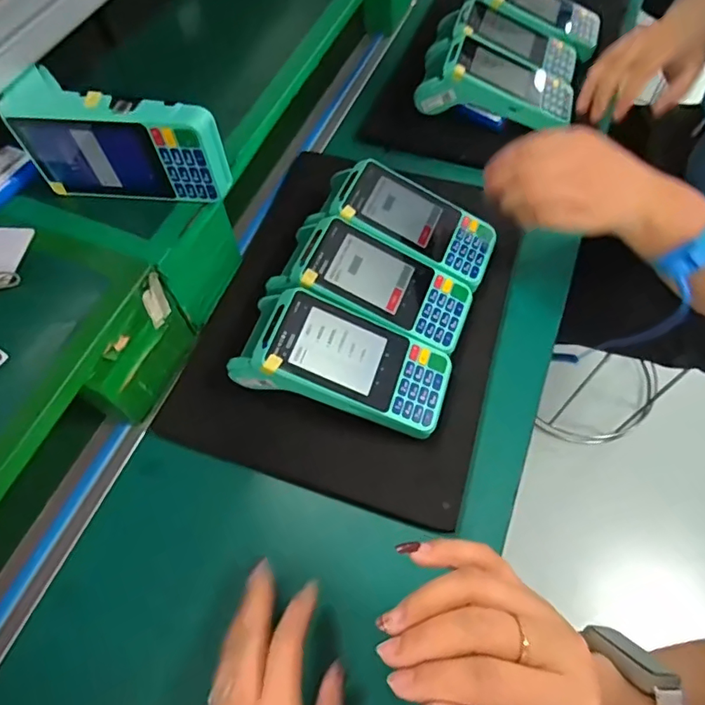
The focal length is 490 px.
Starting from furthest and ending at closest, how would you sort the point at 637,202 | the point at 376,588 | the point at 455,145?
the point at 455,145, the point at 637,202, the point at 376,588

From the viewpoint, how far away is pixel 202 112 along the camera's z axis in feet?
1.11

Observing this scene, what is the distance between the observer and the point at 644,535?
3.865 ft

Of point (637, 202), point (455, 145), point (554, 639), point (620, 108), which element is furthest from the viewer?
point (455, 145)

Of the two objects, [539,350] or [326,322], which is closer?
[326,322]

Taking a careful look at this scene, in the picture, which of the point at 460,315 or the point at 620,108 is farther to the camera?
the point at 620,108

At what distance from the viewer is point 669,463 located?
112.1cm

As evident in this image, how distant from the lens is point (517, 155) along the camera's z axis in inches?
15.40

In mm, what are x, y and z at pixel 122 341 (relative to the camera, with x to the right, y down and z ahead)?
(-169, -8, 362)

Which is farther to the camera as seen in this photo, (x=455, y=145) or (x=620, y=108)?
(x=455, y=145)

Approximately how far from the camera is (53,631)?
0.34m

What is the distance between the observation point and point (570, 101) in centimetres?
54.6

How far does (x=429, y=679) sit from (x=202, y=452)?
0.25m

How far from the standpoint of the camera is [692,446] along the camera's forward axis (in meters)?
1.08

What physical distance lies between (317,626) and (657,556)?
115.2cm

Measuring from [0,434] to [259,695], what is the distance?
8.74 inches

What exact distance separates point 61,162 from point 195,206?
10.1 centimetres

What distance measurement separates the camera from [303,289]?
1.300 feet

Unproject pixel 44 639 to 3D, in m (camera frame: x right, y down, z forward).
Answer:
(-0.214, 0.199, 0.342)

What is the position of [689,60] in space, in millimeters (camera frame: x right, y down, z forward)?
(325, -281, 475)

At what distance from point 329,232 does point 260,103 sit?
138mm

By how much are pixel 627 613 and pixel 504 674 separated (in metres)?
1.26

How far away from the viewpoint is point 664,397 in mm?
1088
